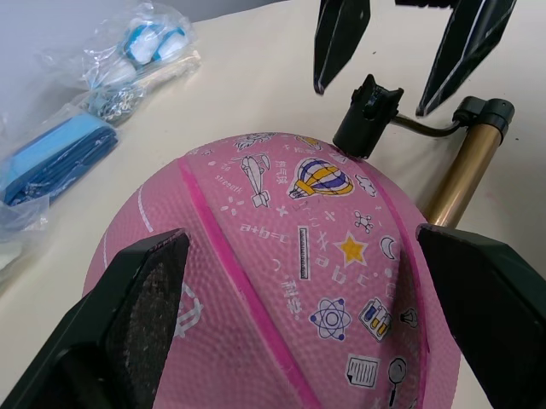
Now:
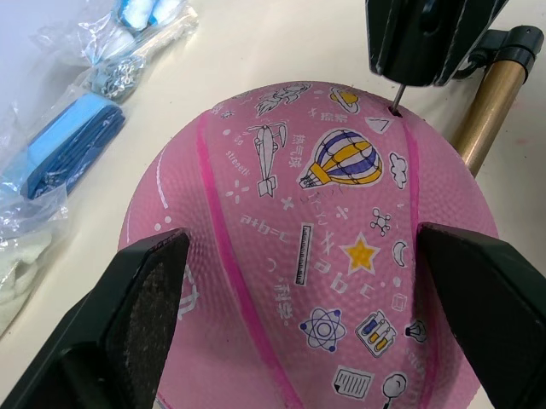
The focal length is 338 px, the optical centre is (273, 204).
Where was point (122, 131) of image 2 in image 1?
[113, 153]
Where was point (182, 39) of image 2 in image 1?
[183, 77]
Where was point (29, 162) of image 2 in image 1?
[11, 171]
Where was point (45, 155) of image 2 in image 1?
[30, 166]
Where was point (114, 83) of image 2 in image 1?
[112, 108]
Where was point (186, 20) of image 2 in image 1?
[190, 60]
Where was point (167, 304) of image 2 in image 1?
on the gripper
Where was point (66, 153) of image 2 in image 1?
[52, 167]
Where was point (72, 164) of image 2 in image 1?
[57, 178]
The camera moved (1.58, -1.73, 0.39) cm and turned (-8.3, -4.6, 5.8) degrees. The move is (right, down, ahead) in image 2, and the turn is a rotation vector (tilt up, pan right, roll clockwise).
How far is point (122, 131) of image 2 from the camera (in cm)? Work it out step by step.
Match in image 1: (113, 153)
Lens distortion: small
Corrected for the turn = (113, 153) rotated by (8.3, 4.6, -5.8) degrees = (134, 119)
Parallax in x = 134 - 122 = 12 px
Pixels from centre = 134 - 273 = -139 px
Depth = (focal length × move right - pixels from centre × move ahead) / parallax = (338 × 1.58 - (-139) × 0.39) / 12 = (534.04 - (-54.21)) / 12 = 588.25 / 12 = 49.0 cm
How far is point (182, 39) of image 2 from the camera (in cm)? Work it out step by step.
Match in image 1: (183, 77)
Lens distortion: small
Corrected for the turn = (183, 77) rotated by (8.3, 4.6, -5.8) degrees = (191, 30)
Parallax in x = 191 - 182 = 9 px, too small to triangulate
Depth ≈ 55.2 cm
